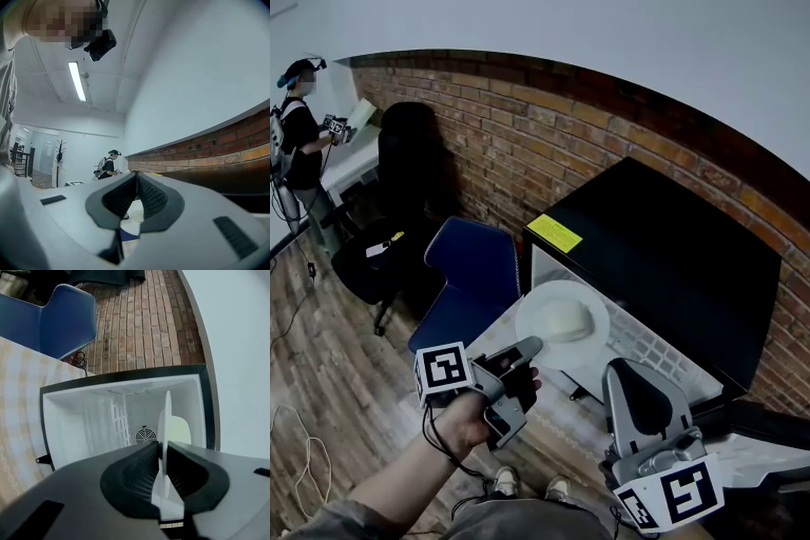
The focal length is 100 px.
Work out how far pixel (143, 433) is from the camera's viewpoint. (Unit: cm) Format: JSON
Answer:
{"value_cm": 39.3}
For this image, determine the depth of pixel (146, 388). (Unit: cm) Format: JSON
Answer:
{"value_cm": 25.2}
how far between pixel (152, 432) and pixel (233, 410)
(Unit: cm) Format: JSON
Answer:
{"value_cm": 42.1}
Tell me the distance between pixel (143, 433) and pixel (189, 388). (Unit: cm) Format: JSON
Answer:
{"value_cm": 26.4}
